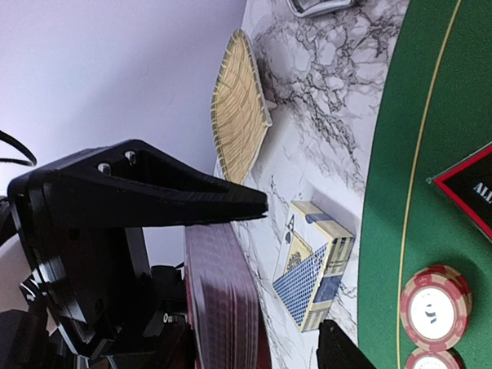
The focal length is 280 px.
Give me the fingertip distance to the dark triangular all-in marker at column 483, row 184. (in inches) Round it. 4 inches away.
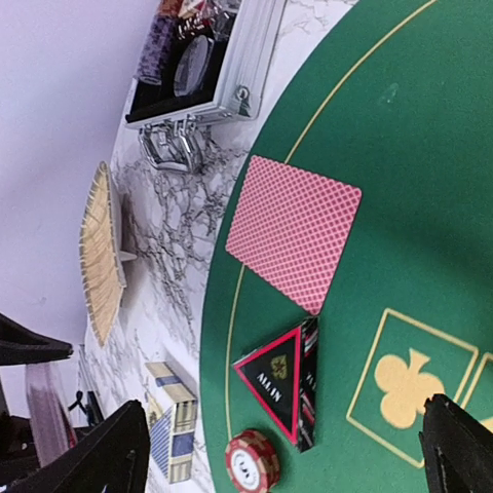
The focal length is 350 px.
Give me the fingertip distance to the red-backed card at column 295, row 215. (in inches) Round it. 4 inches away.
